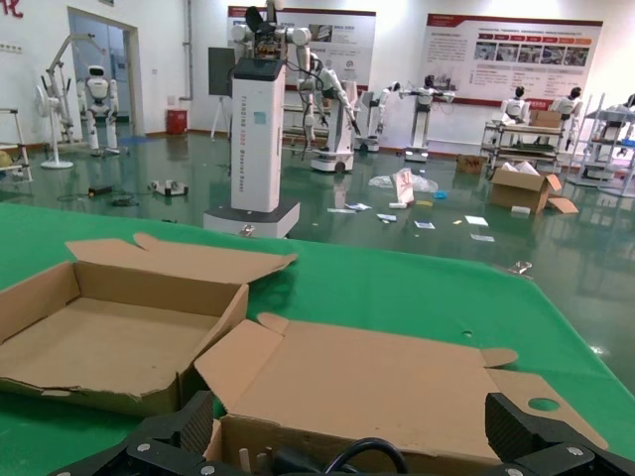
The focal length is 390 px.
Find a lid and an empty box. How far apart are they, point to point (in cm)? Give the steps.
Lid: pixel (397, 377), depth ≈ 38.4 cm
Empty box: pixel (110, 338), depth ≈ 44.9 cm
Gap across the image ≈ 32.1 cm
Depth gap = 44.9 − 38.4 = 6.5 cm
Distance = √(gap across the image² + depth gap²) = √(32.1² + 6.5²) = 32.8 cm
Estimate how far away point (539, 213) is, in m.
4.240
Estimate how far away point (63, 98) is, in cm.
510.0
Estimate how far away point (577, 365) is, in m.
0.468
